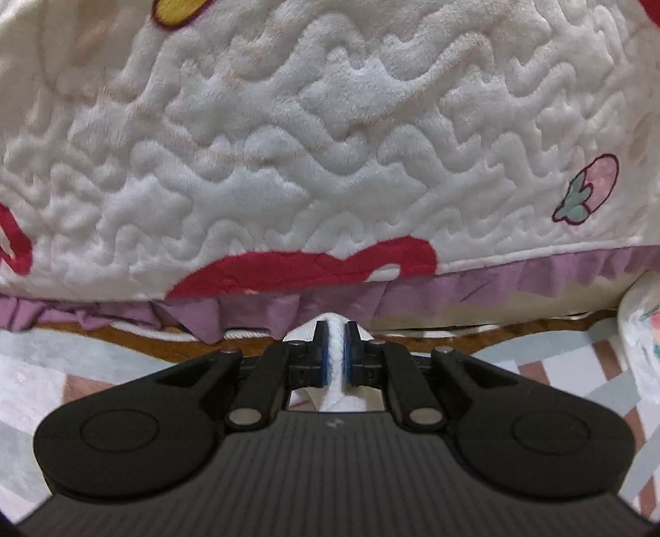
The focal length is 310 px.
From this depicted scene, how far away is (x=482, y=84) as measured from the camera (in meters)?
0.120

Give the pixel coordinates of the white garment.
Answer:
[336,396]

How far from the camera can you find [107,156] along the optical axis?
0.122 meters

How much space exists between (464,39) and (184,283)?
0.218 meters

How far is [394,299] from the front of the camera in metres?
0.229

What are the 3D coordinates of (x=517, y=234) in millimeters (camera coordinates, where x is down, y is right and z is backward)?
(-16, 135, -196)

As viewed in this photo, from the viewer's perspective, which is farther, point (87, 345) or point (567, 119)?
point (87, 345)

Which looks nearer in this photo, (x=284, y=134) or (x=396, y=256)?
(x=284, y=134)

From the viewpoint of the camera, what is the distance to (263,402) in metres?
0.067

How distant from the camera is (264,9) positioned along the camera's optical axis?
9.1 cm

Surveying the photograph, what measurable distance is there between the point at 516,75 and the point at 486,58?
0.021 m

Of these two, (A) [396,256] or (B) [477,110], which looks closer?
(B) [477,110]

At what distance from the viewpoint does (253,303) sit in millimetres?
213

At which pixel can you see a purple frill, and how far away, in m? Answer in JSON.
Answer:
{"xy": [474, 284], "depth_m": 0.229}

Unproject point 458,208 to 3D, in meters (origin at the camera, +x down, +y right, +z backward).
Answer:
(-0.029, 0.076, -0.175)

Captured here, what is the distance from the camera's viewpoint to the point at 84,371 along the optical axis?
0.558 feet

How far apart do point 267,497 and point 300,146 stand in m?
0.136

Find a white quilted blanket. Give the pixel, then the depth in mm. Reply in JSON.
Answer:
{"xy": [313, 136], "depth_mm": 135}

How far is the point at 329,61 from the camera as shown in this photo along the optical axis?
11.1 centimetres

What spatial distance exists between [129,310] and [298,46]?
0.731 ft
